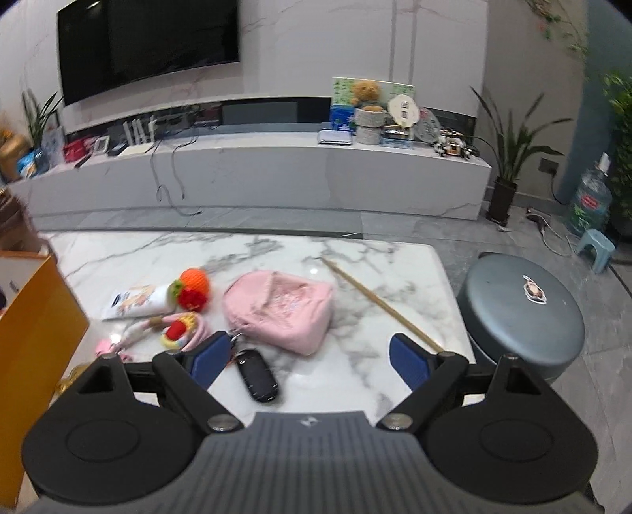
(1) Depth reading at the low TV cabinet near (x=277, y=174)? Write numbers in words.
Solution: One thousand two hundred eighty-two millimetres
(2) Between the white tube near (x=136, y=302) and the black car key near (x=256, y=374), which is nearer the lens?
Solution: The black car key
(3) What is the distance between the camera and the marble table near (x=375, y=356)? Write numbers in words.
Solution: Three hundred one millimetres
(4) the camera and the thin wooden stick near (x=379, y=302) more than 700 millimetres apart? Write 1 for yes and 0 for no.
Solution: 0
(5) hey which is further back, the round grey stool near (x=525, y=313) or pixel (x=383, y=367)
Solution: The round grey stool near (x=525, y=313)
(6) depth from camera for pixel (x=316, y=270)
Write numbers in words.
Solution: Four hundred nine millimetres
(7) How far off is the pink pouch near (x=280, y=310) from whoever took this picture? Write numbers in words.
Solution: Three hundred four millimetres
